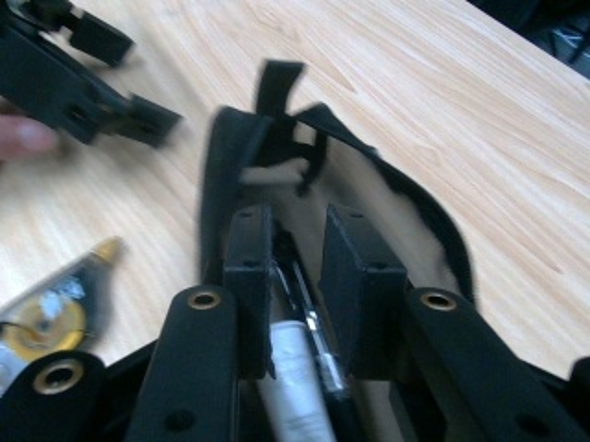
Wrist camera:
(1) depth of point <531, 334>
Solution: about 8.5 inches
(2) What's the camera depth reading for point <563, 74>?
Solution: about 14.1 inches
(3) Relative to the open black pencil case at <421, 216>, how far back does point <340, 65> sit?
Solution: about 6.7 inches
